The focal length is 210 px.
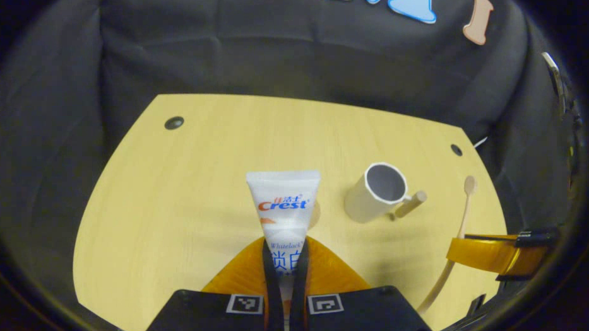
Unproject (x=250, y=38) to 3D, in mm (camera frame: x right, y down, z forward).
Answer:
(-121, -413, 460)

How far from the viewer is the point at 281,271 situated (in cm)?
10.9

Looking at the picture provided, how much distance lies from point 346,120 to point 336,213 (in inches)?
11.70

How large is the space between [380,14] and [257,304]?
0.657 meters

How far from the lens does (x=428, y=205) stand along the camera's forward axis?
1.231 ft

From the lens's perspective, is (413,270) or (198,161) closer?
(413,270)

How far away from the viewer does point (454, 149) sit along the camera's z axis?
0.517 m

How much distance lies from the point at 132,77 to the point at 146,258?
30.57 inches

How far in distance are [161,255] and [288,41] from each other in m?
0.649

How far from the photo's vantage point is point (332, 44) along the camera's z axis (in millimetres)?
466

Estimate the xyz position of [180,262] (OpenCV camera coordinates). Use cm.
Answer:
(-18.7, 18.8, 26.1)

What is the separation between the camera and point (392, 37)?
0.418 m

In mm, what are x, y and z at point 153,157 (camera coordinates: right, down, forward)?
(-323, -16, 381)

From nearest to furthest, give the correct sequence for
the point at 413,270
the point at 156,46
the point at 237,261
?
1. the point at 237,261
2. the point at 413,270
3. the point at 156,46

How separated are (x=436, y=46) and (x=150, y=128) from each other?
0.901 metres

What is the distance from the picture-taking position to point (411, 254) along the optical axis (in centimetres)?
30.3

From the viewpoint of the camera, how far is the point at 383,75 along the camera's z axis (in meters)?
0.533

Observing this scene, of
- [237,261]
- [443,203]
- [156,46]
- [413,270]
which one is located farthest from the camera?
[156,46]

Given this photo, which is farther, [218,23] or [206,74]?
[206,74]

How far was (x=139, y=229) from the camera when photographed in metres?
0.279

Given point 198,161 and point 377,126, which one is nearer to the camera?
point 198,161

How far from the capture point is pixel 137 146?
0.396 meters

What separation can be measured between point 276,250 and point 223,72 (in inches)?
25.01
